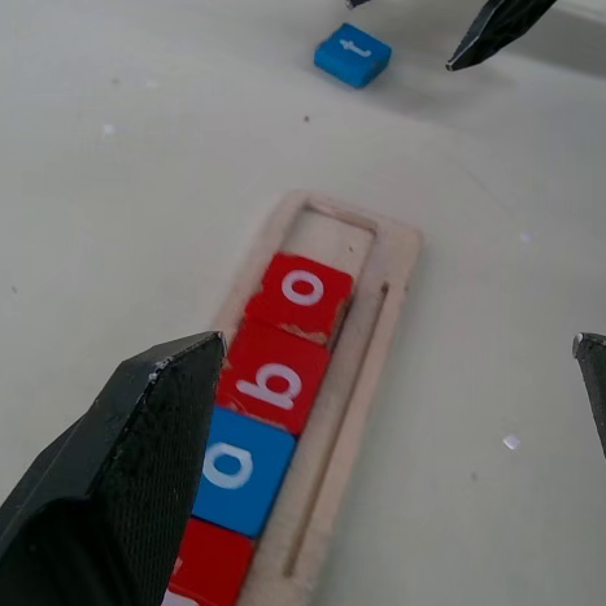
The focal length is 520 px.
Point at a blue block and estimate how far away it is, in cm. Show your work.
Pixel: (248, 453)
Opposite edges: (220, 524), (257, 421)
Apparent size = √((257 - 220)² + (524 - 421)²) = 109 px
Real size ≈ 3.1 cm
Distance = focal length × real size / apparent size = 520 × 3.1 / 109 = 14.8 cm
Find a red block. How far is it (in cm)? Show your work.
Pixel: (304, 297)
Opposite edges: (262, 282), (345, 313)
Apparent size = √((345 - 262)² + (313 - 282)²) = 89 px
Real size ≈ 3.1 cm
Distance = focal length × real size / apparent size = 520 × 3.1 / 89 = 18.1 cm
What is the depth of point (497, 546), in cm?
15.7
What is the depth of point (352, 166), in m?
0.227
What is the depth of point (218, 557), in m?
0.137
